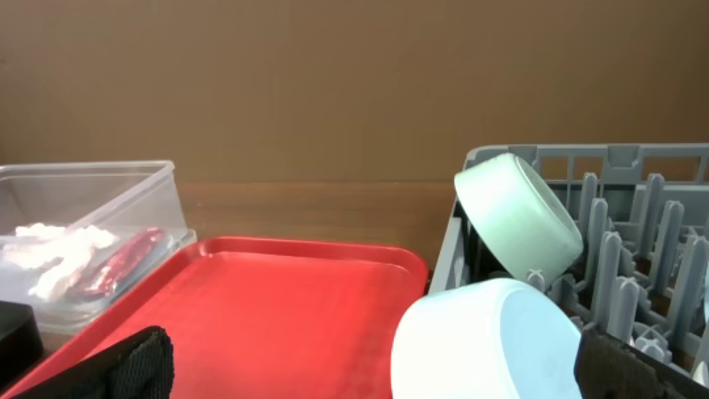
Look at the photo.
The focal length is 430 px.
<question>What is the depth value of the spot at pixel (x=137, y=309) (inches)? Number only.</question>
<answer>17.5</answer>
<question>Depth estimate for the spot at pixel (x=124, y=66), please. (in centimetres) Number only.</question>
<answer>69.8</answer>
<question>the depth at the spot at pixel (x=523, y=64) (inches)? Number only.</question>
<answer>21.2</answer>
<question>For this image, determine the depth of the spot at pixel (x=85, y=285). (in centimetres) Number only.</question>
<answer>47.1</answer>
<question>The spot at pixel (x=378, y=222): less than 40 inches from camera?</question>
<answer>yep</answer>
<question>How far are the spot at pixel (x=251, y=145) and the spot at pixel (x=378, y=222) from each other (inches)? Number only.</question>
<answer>11.0</answer>
